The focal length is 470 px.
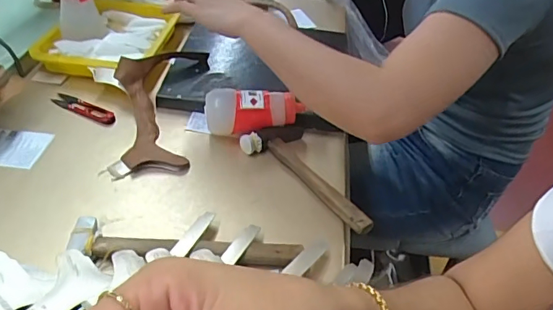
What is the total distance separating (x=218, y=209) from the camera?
1.856 ft

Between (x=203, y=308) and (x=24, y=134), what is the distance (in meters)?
0.586

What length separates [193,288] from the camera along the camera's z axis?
0.170 metres

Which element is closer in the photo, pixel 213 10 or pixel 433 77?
pixel 433 77

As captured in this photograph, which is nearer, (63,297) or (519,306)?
(519,306)

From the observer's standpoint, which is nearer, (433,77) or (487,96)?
(433,77)

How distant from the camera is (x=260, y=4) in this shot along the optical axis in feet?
3.374

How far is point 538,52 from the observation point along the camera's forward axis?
0.609 metres

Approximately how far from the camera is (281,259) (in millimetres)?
511

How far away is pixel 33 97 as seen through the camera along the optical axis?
68.0 centimetres

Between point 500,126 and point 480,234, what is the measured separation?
22.9cm

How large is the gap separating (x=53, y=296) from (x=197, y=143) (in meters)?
0.297

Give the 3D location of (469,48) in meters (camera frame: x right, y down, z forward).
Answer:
(0.214, -0.118, 0.520)

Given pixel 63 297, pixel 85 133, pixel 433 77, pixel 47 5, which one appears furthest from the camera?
pixel 47 5

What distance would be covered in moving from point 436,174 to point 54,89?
628 millimetres

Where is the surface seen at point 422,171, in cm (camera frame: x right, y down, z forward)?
(24.3, 2.7, 77.9)

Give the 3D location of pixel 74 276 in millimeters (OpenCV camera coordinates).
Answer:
(-192, 116, 445)

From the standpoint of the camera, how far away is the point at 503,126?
711mm

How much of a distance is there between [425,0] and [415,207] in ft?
1.064

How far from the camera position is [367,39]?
1196 mm

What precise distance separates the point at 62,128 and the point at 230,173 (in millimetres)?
252

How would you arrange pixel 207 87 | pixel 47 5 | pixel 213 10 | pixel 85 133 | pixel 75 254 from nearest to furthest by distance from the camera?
pixel 75 254
pixel 213 10
pixel 85 133
pixel 207 87
pixel 47 5

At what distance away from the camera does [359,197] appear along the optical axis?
0.793 m
